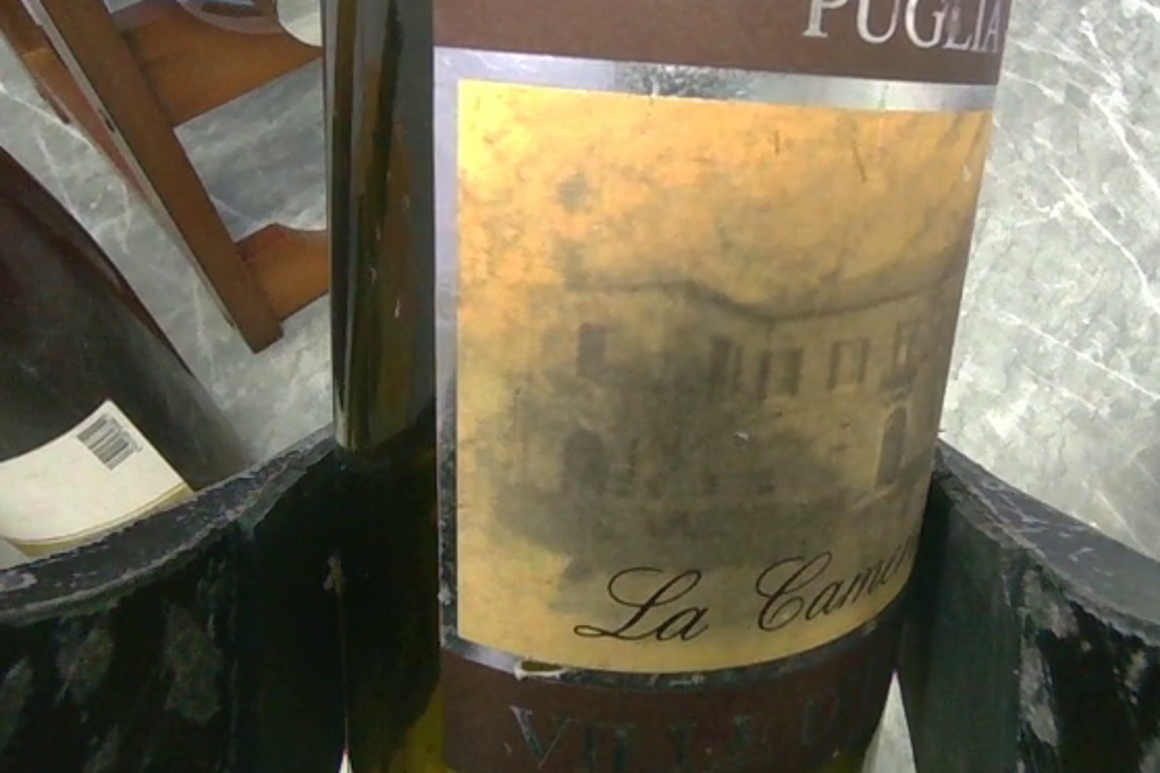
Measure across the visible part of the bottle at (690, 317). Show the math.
Real size ≈ 6.5 cm
Edge pixels: (333, 317), (955, 317)
Size in the image = 955 − 333 = 622 px
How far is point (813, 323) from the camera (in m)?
0.078
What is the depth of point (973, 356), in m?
0.395
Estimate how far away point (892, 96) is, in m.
0.076
